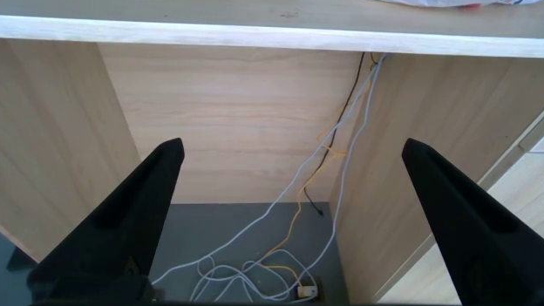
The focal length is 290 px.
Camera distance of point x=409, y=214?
25.3 inches
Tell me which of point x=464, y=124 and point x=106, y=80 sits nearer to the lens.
Point x=464, y=124
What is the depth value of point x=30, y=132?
21.0 inches
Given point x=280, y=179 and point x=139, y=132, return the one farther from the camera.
Point x=280, y=179
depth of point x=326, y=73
31.8 inches
